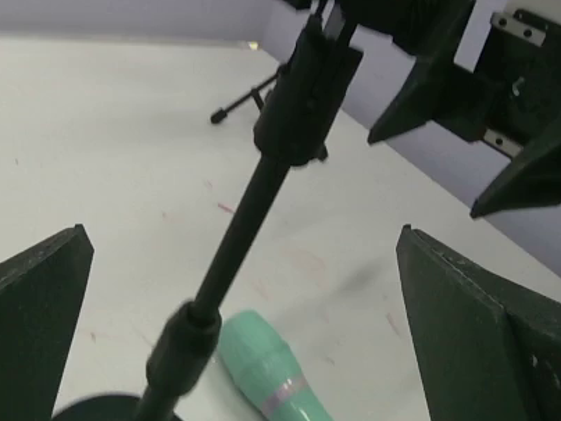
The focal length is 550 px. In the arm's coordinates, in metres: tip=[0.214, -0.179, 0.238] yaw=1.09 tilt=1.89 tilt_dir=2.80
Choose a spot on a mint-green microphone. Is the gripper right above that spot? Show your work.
Mint-green microphone: at (260, 363)
Spot straight below the gripper: below the picture
Error right in the picture ≈ 0.076 m
Error up in the picture ≈ 0.131 m
Picture right, in the arm's axes = (cos(yaw), sin(yaw)) = (cos(1.09), sin(1.09)) = (0.462, 0.887)
Picture up, in the arm's axes = (-sin(yaw), cos(yaw)) = (-0.887, 0.462)
Move = error right × picture right + error up × picture up = 0.076 × (0.462, 0.887) + 0.131 × (-0.887, 0.462) = (-0.081, 0.128) m
New position = tip + move = (0.214, -0.179) + (-0.081, 0.128) = (0.133, -0.051) m
Distance to move = √((-0.081)² + 0.128²) = 0.151 m
Lined up (within 0.02 m)? 0.151 ≥ 0.02, so no
